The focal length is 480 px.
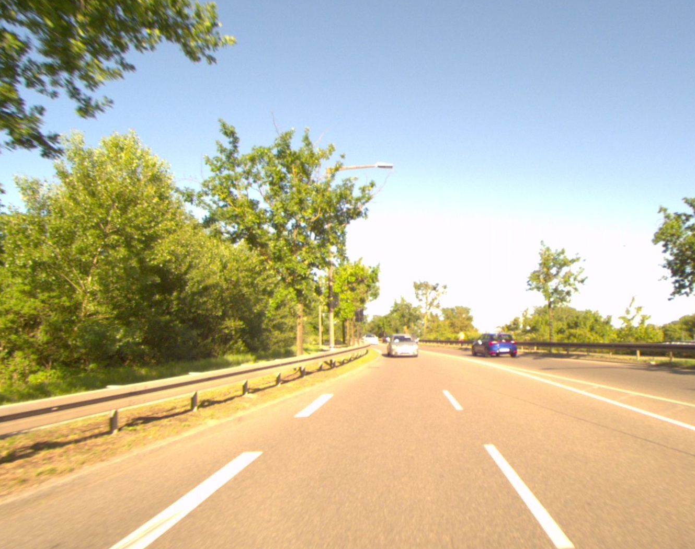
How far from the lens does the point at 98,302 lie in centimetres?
1749

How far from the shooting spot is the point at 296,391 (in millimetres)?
12384

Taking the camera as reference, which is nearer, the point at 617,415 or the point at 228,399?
the point at 617,415

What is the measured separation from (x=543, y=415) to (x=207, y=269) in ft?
48.2

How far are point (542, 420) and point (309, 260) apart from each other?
31.4ft

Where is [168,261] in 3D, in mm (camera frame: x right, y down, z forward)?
(-5704, -321, 17013)

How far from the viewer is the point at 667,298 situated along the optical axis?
18.2 m

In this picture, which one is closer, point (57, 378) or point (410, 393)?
point (410, 393)

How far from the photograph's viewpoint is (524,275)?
2779 centimetres

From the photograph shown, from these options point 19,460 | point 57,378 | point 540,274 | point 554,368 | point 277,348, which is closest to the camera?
point 19,460

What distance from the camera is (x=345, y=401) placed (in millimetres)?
11563

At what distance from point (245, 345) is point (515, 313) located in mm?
29702

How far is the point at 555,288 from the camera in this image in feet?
91.0

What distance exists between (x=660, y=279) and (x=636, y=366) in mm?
3420

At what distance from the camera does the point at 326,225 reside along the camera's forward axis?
1675 centimetres

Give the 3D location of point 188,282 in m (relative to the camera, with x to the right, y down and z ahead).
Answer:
(-5.87, 0.44, 19.48)

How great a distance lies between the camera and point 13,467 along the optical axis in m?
6.18

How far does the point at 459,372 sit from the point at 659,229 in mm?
8703

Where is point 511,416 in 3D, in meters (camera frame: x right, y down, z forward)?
(3.11, 2.66, 8.34)

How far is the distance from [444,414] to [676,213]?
43.8 ft

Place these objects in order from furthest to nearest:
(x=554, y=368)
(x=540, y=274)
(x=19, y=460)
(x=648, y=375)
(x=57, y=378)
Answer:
1. (x=540, y=274)
2. (x=554, y=368)
3. (x=57, y=378)
4. (x=648, y=375)
5. (x=19, y=460)

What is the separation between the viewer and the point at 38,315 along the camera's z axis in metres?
16.5
